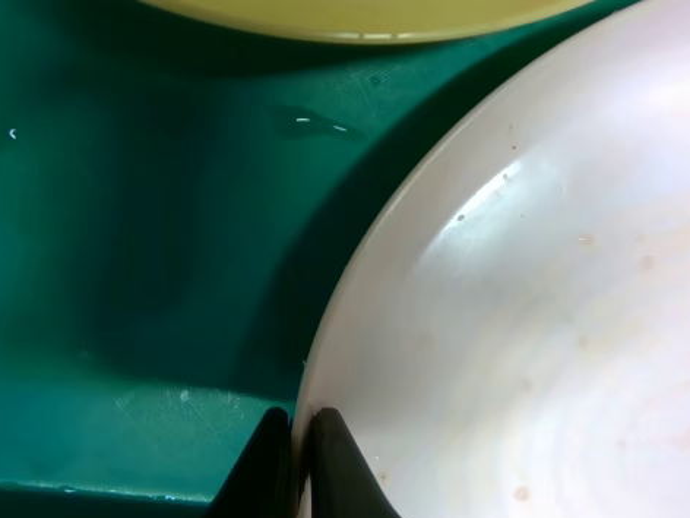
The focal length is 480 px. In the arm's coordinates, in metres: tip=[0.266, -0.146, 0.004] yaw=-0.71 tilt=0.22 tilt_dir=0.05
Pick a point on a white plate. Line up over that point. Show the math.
White plate: pixel (537, 365)
Spot straight below the gripper: (289, 403)
Gap right in the picture ≈ 0.055 m
Gap up in the picture ≈ 0.008 m
Picture right, in the arm's axes = (cos(yaw), sin(yaw)) = (cos(-0.71), sin(-0.71)) = (0.758, -0.652)
Picture up, in the arm's axes = (-sin(yaw), cos(yaw)) = (0.652, 0.758)
Move = gap right · picture right + gap up · picture up = 0.055 · (0.758, -0.652) + 0.008 · (0.652, 0.758) = (0.047, -0.030) m
Target = tip + move = (0.266, -0.146) + (0.047, -0.030) = (0.313, -0.176) m
Distance to move = √(0.047² + (-0.030)²) = 0.056 m
Lined up already (within 0.02 m)? 0.056 ≥ 0.02, so no
